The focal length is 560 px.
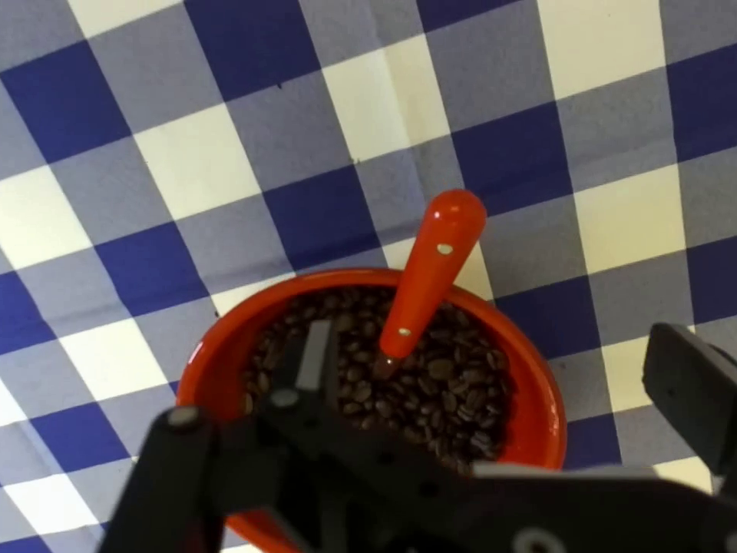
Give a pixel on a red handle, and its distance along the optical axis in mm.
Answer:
(432, 273), 179 mm

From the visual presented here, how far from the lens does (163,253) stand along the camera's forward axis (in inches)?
10.82

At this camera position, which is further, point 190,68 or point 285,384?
point 190,68

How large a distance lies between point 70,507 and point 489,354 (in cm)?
28.0

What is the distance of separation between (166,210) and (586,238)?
0.20 meters

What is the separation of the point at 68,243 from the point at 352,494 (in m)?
0.24

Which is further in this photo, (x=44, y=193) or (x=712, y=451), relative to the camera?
(x=44, y=193)

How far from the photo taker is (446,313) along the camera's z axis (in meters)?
0.25

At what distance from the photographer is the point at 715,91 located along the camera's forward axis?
0.745ft

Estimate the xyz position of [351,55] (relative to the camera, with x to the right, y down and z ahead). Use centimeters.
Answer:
(-0.7, -9.1, 23.2)

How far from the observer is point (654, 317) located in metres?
0.27

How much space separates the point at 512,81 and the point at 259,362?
17.0cm

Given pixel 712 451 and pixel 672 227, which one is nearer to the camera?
pixel 712 451

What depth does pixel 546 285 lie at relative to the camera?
10.54 inches

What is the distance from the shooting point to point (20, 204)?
0.27m

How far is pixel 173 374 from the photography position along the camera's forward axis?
0.30m

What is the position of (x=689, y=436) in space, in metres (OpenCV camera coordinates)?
(0.078, 0.039, 0.136)

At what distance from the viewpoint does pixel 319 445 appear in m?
0.10
